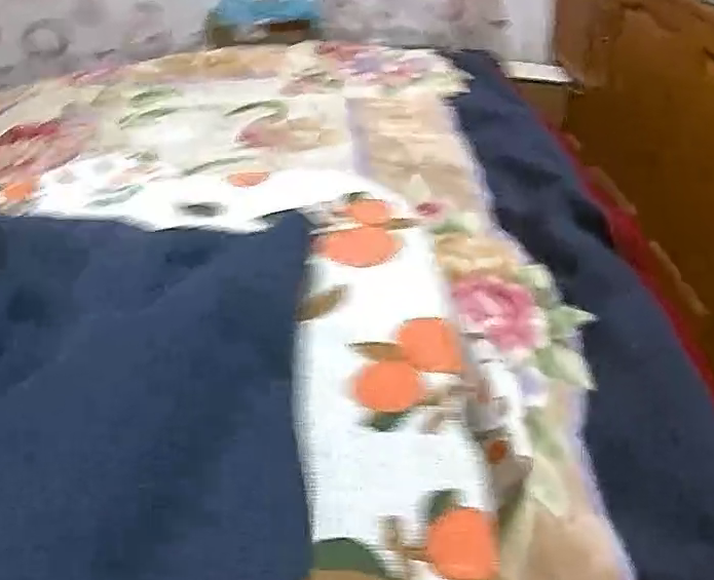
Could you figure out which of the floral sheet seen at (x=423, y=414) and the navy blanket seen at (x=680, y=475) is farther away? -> In terms of distance to the camera, between the floral sheet seen at (x=423, y=414) and the navy blanket seen at (x=680, y=475) the larger belongs to the navy blanket.
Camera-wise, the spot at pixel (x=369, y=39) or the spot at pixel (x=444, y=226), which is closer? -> Comparing how far the spot at pixel (x=369, y=39) and the spot at pixel (x=444, y=226) are from the camera, the nearer is the spot at pixel (x=444, y=226).
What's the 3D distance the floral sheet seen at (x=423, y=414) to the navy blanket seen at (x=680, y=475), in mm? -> A straight line from the floral sheet seen at (x=423, y=414) to the navy blanket seen at (x=680, y=475) would be 460 mm long.
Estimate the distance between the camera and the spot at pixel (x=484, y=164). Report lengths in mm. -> From the lens, the spot at pixel (x=484, y=164) is about 909 mm away.
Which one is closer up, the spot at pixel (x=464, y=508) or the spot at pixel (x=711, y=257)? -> When the spot at pixel (x=464, y=508) and the spot at pixel (x=711, y=257) are compared by distance to the camera, the closer is the spot at pixel (x=464, y=508).
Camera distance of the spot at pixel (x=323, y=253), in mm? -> From where the picture was taken, the spot at pixel (x=323, y=253) is about 259 mm away.
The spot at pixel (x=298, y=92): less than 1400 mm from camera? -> Yes
